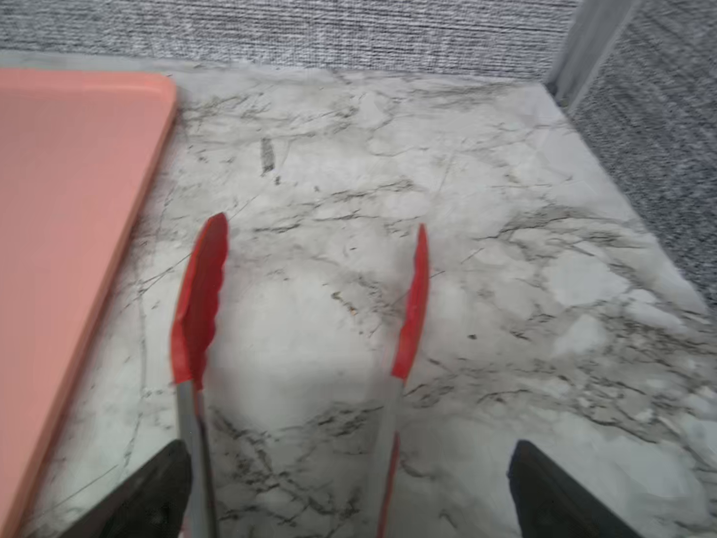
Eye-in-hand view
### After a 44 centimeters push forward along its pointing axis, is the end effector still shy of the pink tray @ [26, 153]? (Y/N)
N

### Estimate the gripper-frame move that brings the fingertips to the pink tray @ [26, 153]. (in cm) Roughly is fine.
left: 23 centimeters, up: 5 centimeters, forward: 19 centimeters

